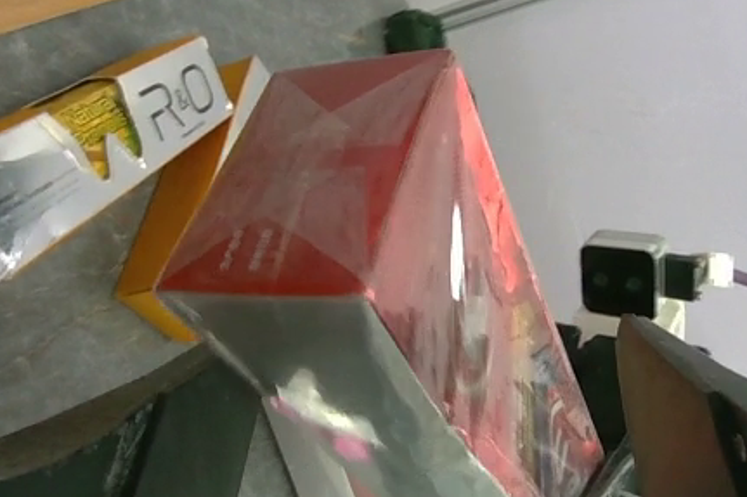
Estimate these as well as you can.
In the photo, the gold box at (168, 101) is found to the left of the gripper.
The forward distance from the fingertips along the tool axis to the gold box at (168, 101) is 19.8 centimetres.
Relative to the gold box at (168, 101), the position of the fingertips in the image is lower.
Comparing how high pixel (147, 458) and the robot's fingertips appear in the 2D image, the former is lower.
